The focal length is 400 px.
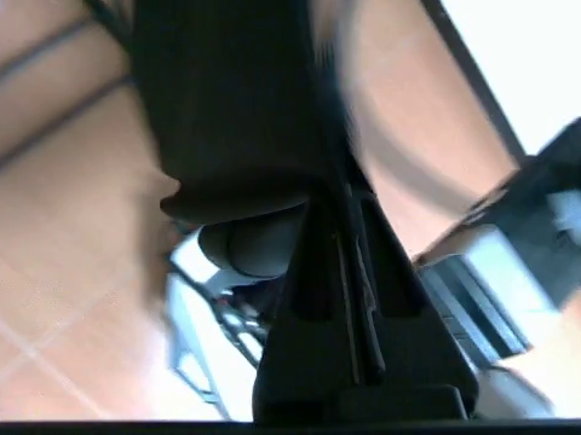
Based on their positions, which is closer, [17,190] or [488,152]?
[17,190]

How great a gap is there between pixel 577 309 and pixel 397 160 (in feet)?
3.438

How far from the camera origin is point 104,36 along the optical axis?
1123mm

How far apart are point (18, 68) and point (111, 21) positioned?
27.2 centimetres

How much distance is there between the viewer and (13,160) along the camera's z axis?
1.065 meters

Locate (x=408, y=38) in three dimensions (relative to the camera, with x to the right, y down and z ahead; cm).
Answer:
(41.8, -63.9, 137.3)

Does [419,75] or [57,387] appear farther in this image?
[419,75]

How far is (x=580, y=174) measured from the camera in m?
0.401

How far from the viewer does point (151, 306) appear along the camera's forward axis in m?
1.169

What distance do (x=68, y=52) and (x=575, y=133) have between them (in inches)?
47.31

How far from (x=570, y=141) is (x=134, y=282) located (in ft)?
3.590

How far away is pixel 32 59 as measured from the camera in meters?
1.073

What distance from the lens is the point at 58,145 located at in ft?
3.596

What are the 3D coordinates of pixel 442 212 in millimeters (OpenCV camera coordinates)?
(554, -20, 1414)

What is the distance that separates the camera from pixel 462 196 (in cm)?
143.8

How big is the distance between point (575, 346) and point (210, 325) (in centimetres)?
153.7

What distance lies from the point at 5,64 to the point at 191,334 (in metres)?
0.855

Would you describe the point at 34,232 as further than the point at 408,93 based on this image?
No

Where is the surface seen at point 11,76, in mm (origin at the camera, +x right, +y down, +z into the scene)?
(-732, -371, 1061)

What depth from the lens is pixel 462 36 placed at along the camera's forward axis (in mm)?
1359

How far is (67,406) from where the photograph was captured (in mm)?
1107
